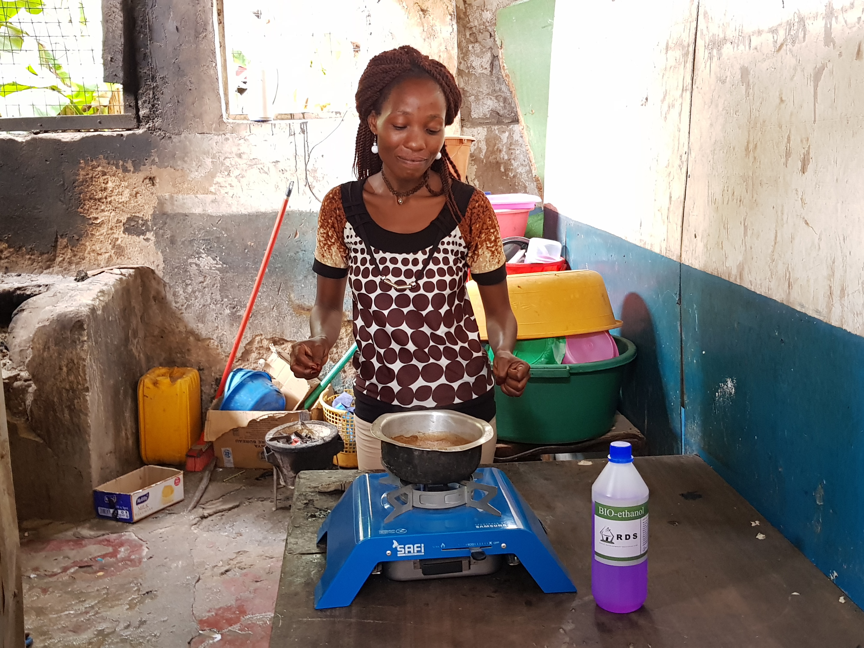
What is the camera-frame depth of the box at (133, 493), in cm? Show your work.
Edges: (96, 511), (182, 473)
True span across the view ≈ 37.2 cm
Apparent span = √((182 − 96)² + (511 − 473)²) = 94 px
Focal length ≈ 650 px
Depth = focal length × true span ÷ apparent span = 650 × 37.2 ÷ 94 = 257.2 cm
